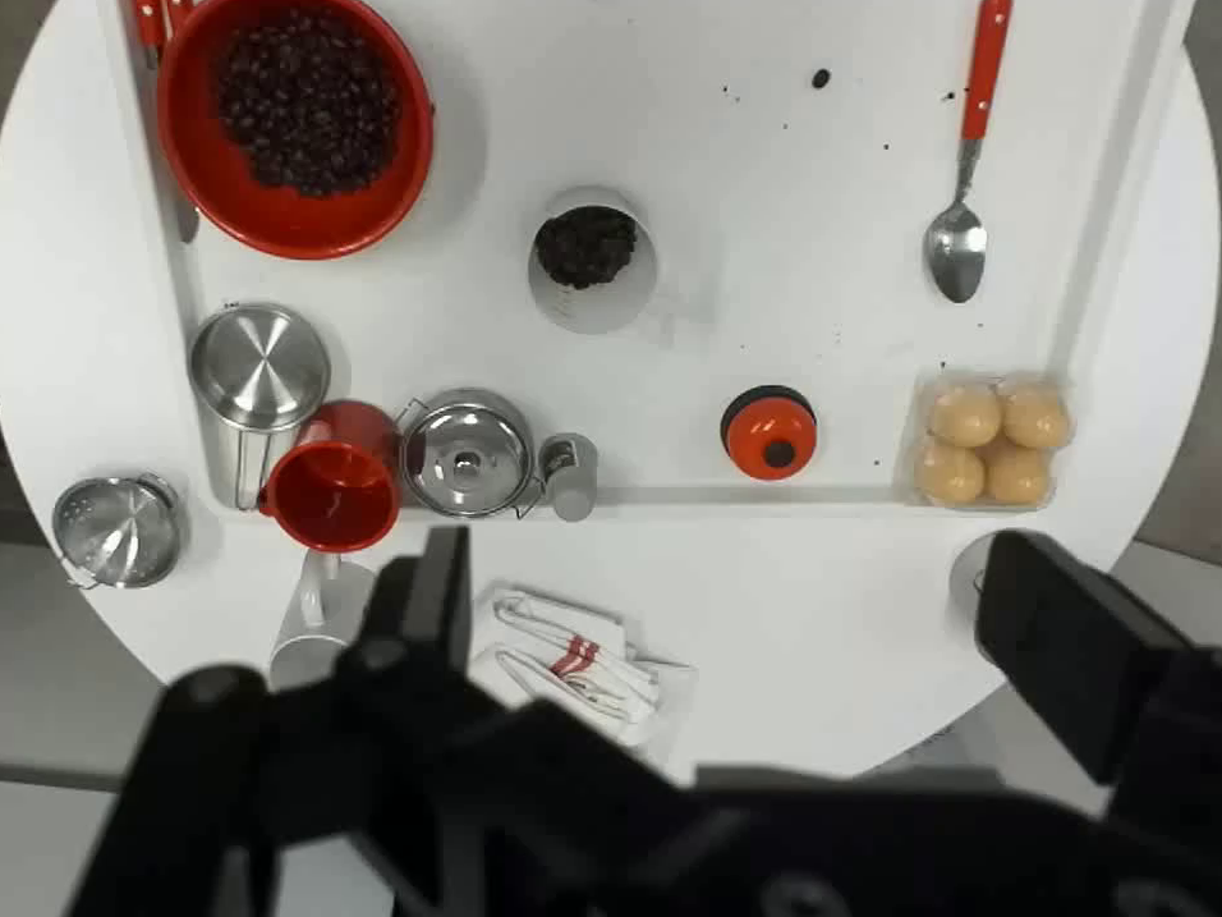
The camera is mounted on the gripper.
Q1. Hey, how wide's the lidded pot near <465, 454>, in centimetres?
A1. 10.0 centimetres

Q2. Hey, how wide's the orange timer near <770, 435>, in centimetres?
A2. 7.0 centimetres

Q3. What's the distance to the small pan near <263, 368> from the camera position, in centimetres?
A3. 69.3 centimetres

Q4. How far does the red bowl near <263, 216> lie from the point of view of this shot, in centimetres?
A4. 62.6 centimetres

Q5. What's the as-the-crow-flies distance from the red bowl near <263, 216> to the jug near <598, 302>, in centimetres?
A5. 23.6 centimetres

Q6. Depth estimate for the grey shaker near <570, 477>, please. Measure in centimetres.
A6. 69.9 centimetres

